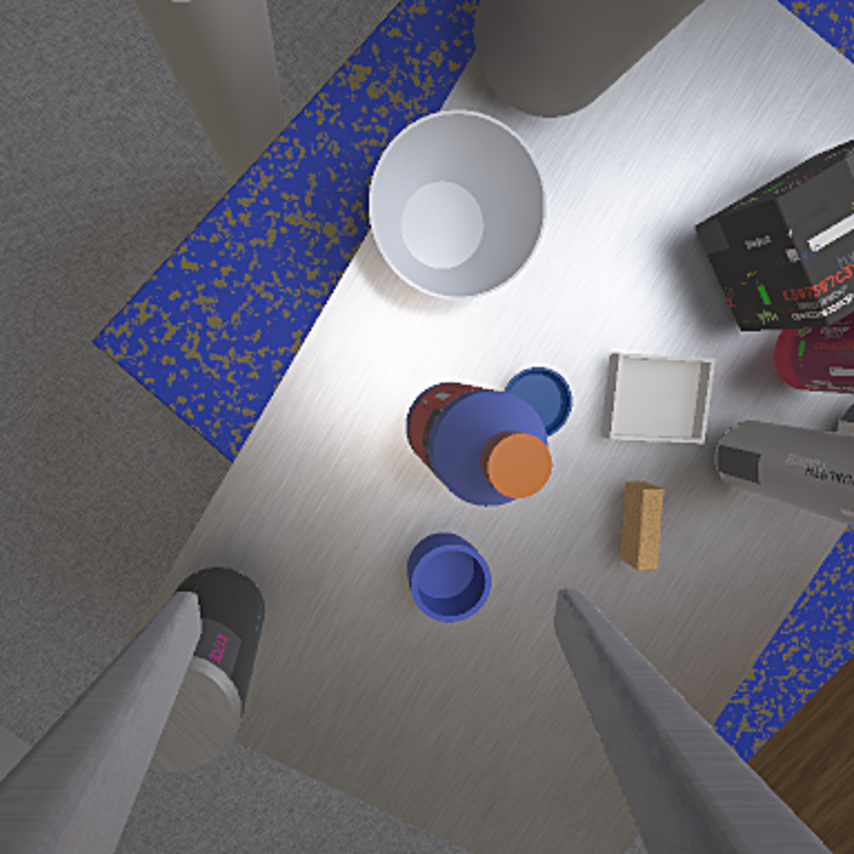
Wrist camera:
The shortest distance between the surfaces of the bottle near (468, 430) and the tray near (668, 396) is 83 millimeters.
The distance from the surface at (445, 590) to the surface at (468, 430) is 176 millimeters.
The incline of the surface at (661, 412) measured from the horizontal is 0°.
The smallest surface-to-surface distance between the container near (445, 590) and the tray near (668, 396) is 124 millimeters.
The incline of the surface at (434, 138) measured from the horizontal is 65°.
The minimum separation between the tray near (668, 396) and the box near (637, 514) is 33 millimeters.
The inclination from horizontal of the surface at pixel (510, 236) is 62°.
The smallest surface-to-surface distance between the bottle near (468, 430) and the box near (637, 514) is 110 millimeters.
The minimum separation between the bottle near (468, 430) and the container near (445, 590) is 46 millimeters.
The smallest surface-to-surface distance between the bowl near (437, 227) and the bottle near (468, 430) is 52 millimeters.
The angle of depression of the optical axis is 77°.
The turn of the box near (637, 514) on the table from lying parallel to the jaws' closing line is 89°.
